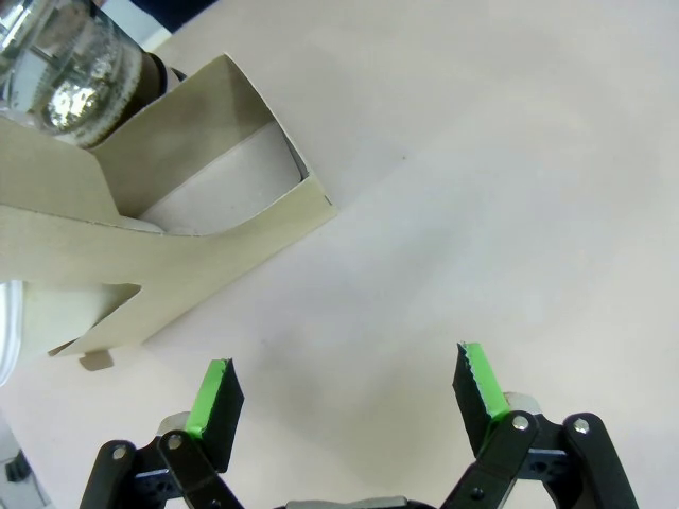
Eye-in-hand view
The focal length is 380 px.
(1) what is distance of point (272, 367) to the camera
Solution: 9.7 inches from the camera.
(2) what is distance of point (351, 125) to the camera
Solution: 9.9 inches from the camera.
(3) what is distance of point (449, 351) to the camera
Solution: 9.1 inches from the camera.
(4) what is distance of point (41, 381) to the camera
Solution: 11.0 inches from the camera.
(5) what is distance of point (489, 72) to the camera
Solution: 9.5 inches from the camera.
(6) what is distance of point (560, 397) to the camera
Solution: 8.5 inches from the camera.
